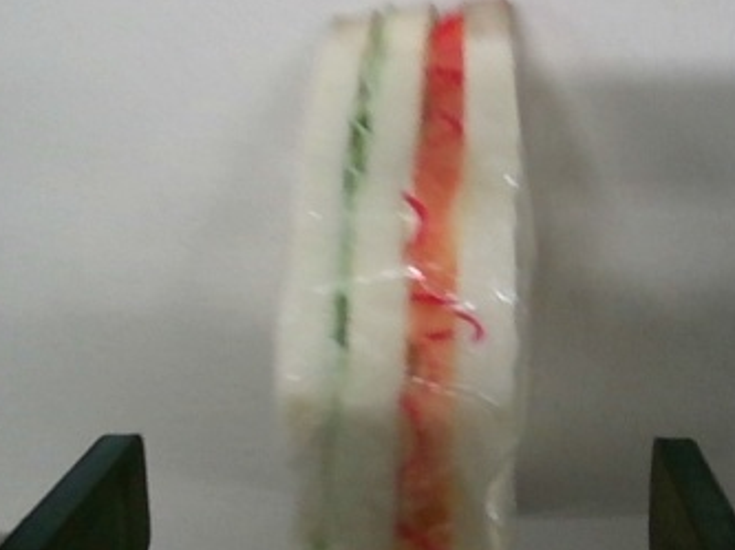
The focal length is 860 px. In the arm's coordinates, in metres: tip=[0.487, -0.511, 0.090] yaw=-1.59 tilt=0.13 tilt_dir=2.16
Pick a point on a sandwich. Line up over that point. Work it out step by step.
Sandwich: pixel (411, 341)
Where the gripper would land: (409, 437)
Gap right in the image ≈ 0.001 m
Gap up in the image ≈ 0.018 m
Image right, in the arm's axes = (cos(yaw), sin(yaw)) = (cos(-1.59), sin(-1.59)) = (-0.019, -1.000)
Image up, in the arm's axes = (-sin(yaw), cos(yaw)) = (1.000, -0.019)
Move = gap right · image right + gap up · image up = 0.001 · (-0.019, -1.000) + 0.018 · (1.000, -0.019) = (0.018, -0.001) m
Target = tip + move = (0.487, -0.511) + (0.018, -0.001) = (0.505, -0.512) m
Distance to move = √(0.018² + (-0.001)²) = 0.018 m
Already lined up (within 0.02 m)? 0.018 < 0.02, so yes
